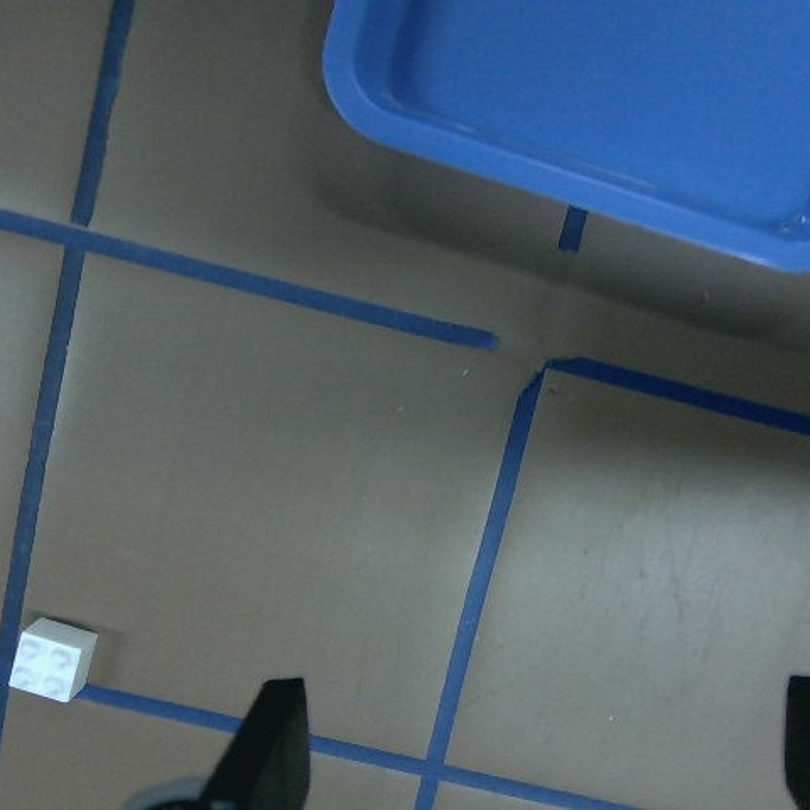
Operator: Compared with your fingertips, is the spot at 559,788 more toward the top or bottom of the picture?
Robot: bottom
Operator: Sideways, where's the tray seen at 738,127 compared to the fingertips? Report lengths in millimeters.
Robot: right: 111 mm
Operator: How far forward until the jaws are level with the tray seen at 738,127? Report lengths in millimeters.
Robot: 245 mm
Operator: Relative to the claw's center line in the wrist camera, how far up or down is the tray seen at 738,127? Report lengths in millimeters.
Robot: up: 172 mm
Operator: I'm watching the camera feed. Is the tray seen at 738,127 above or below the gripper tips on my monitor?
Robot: above
